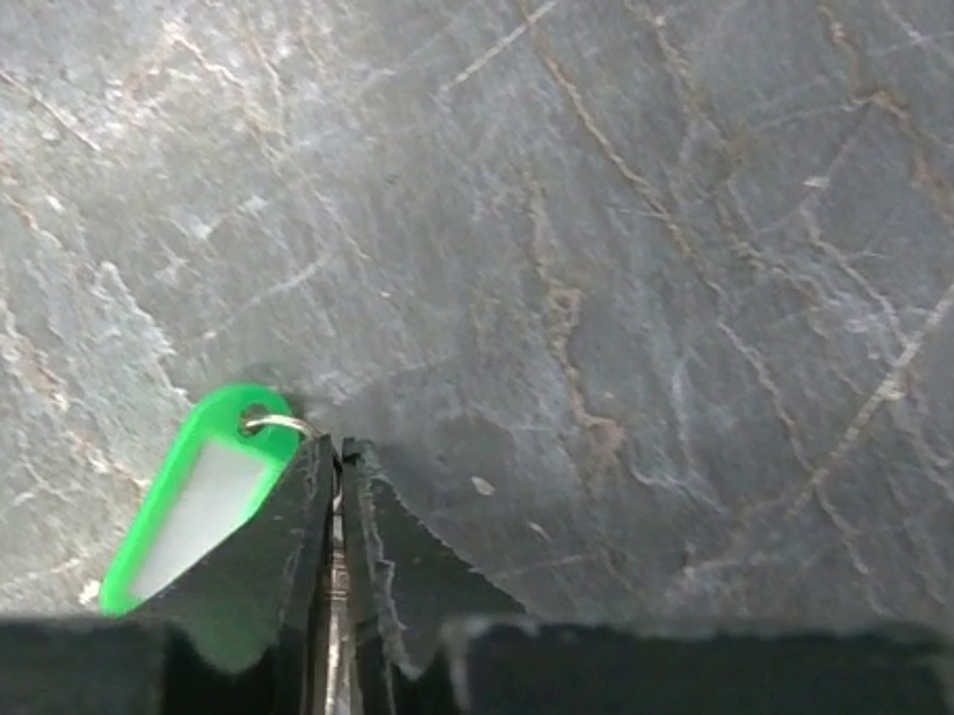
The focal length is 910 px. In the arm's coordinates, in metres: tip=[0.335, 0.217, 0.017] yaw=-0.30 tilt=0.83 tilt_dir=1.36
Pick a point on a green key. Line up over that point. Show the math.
Green key: at (193, 510)
Spot straight below the gripper: (342, 447)
Gap right in the picture ≈ -0.027 m
Gap up in the picture ≈ -0.011 m
Picture right, in the arm's axes = (cos(yaw), sin(yaw)) = (cos(-0.30), sin(-0.30)) = (0.955, -0.296)
Picture up, in the arm's axes = (-sin(yaw), cos(yaw)) = (0.296, 0.955)
Move = gap right × picture right + gap up × picture up = -0.027 × (0.955, -0.296) + (-0.011) × (0.296, 0.955) = (-0.029, -0.003) m
Target = tip + move = (0.335, 0.217) + (-0.029, -0.003) = (0.306, 0.214) m
Distance to move = √((-0.029)² + (-0.003)²) = 0.029 m
Lined up to begin with (within 0.02 m)? 0.029 ≥ 0.02, so no
